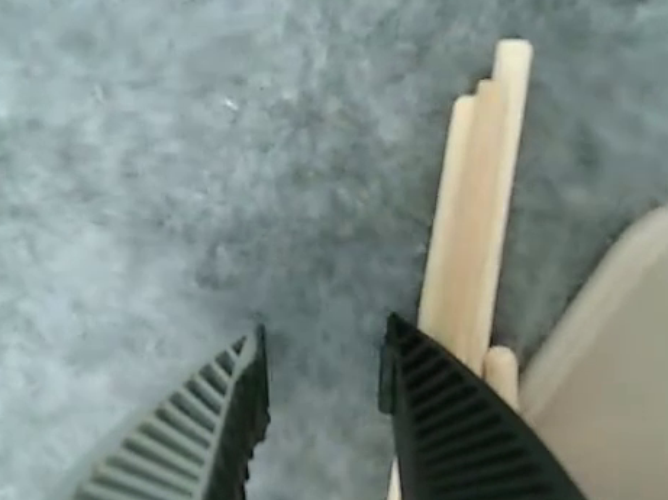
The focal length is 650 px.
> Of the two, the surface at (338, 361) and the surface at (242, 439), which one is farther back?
the surface at (338, 361)
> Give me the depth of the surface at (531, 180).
about 12.4 centimetres
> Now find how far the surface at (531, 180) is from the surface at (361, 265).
about 3.6 centimetres
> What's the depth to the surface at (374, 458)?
about 13.5 centimetres
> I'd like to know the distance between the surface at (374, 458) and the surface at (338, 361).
about 2.3 centimetres
